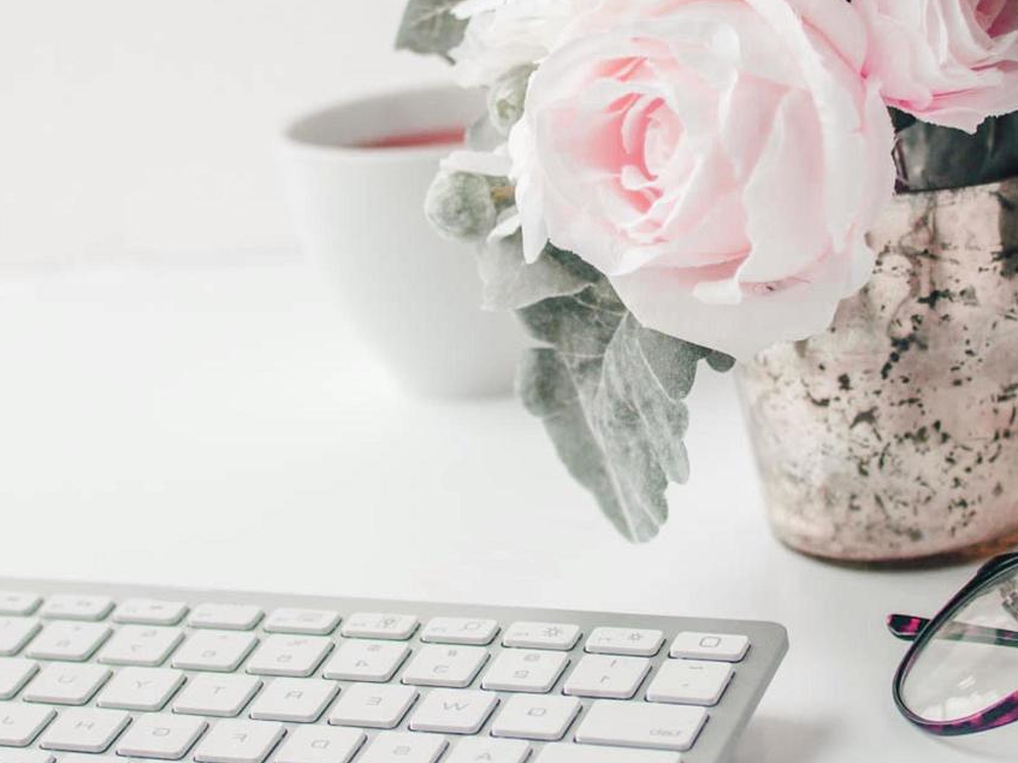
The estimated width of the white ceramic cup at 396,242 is 9.9 centimeters.
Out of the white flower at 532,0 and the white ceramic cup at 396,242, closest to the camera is the white flower.
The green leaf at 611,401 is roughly 4.5 centimeters across.
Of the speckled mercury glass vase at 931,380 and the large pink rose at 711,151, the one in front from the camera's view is the large pink rose.
